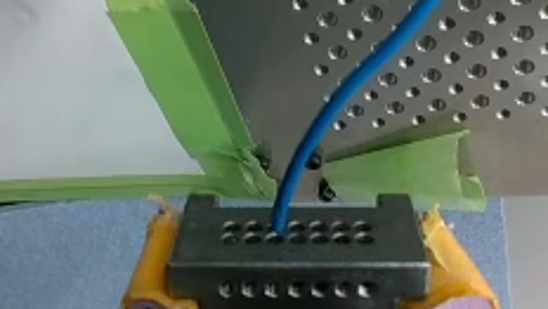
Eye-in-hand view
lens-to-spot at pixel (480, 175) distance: 0.382 m
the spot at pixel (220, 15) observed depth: 0.323 m
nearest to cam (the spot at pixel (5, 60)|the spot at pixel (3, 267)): the spot at pixel (5, 60)
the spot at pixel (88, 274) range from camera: 0.511 m
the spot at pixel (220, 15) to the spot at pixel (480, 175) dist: 0.166 m
